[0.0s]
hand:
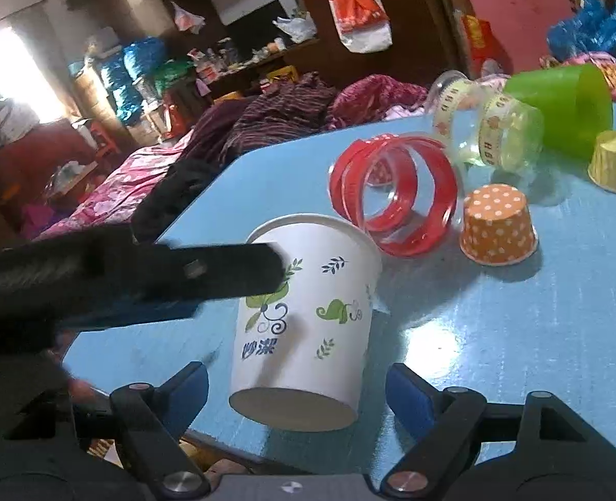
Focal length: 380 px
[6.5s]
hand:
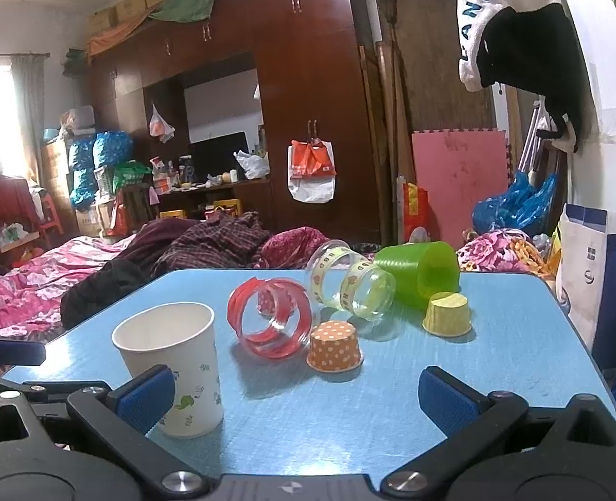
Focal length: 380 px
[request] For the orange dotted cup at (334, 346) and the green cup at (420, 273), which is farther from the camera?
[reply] the green cup
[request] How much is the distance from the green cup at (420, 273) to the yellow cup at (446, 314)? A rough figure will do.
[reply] 57 mm
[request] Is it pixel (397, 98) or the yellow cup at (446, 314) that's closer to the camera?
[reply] the yellow cup at (446, 314)
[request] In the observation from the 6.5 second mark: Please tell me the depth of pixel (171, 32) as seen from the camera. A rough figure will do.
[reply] 2721 mm
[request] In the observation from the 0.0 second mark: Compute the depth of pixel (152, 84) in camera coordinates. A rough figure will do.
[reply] 2737 mm
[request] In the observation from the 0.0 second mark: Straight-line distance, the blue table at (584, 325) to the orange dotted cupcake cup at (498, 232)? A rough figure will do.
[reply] 67 mm
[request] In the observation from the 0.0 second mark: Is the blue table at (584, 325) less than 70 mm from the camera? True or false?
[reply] false
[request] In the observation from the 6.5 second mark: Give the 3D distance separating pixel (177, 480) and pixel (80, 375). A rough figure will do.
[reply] 340 mm
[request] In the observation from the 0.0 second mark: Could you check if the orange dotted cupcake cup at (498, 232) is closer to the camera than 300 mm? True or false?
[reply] true
